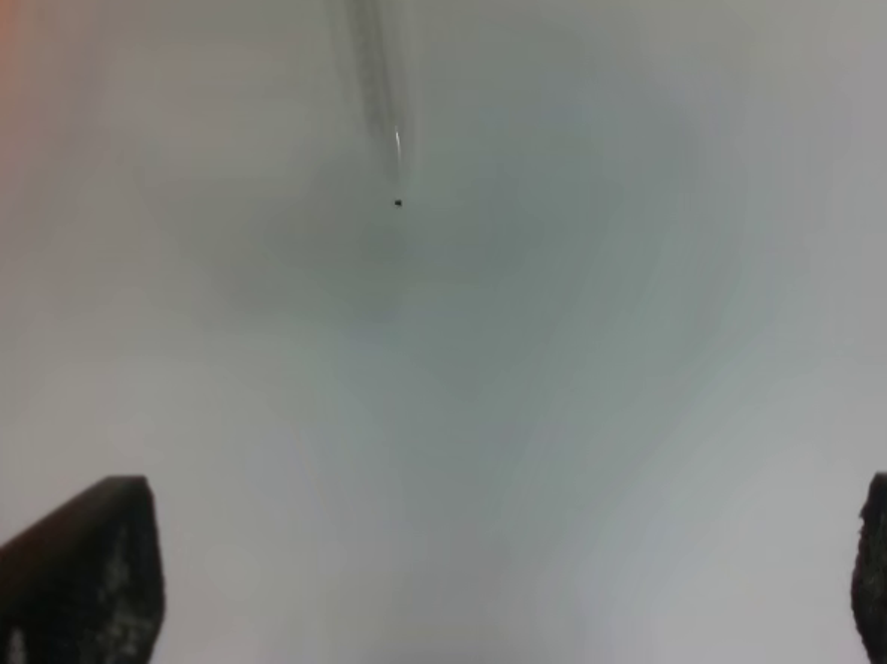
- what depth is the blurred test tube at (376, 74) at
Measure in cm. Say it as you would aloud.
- Thirty-five centimetres
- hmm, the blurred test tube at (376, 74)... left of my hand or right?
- Left
